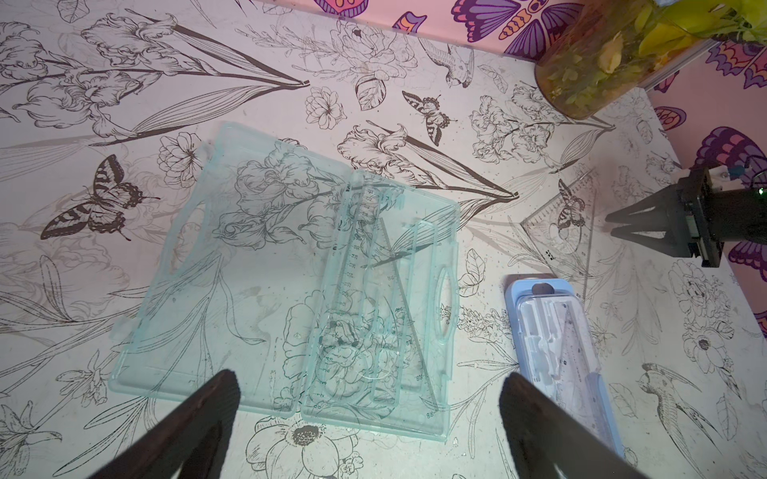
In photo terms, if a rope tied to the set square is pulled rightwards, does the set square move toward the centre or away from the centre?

Away from the centre.

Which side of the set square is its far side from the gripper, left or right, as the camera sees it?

Right.

